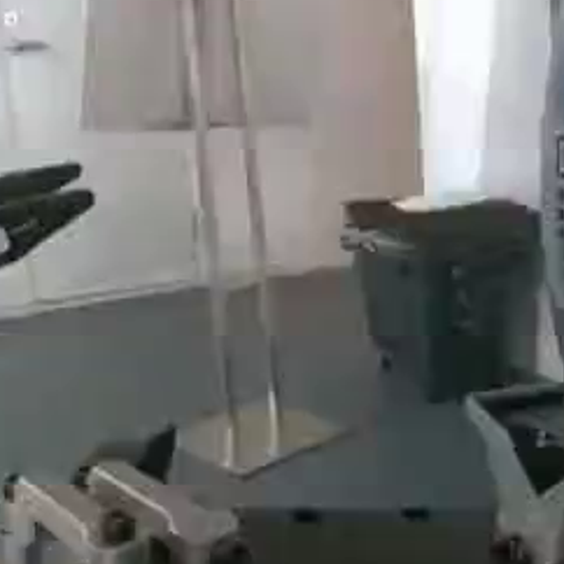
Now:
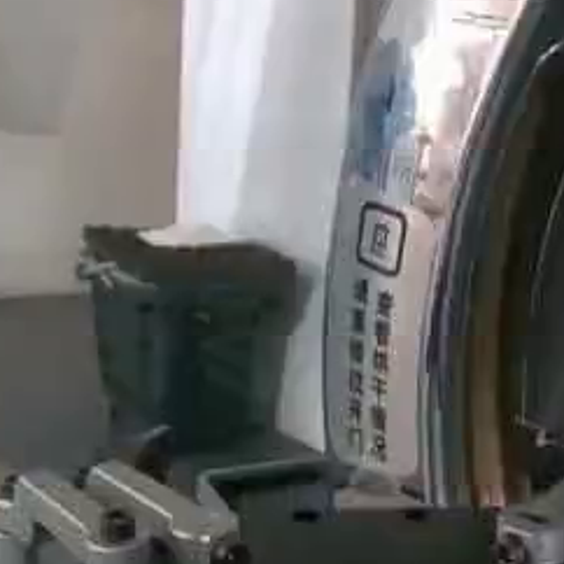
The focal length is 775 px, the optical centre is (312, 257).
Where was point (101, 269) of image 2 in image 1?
[363, 238]
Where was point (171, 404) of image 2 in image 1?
[433, 352]
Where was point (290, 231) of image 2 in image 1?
[523, 184]
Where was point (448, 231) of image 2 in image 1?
out of view
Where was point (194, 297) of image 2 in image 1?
[448, 253]
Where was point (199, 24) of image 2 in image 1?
[428, 3]
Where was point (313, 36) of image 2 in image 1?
out of view
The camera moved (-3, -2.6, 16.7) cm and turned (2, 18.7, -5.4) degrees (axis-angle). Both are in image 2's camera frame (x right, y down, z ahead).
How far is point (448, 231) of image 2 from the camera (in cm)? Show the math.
In image 1: out of view, so can't triangulate
Depth by eye ≈ 24.9 cm
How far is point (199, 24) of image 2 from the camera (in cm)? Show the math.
In image 1: (428, 3)
Lens distortion: small
Corrected for the turn = (428, 3) rotated by (-2, -18.7, 5.4) degrees = (195, 33)
Shift in y = 33 - 24 = 9 px, too small to triangulate
Depth by eye ≈ 196.1 cm
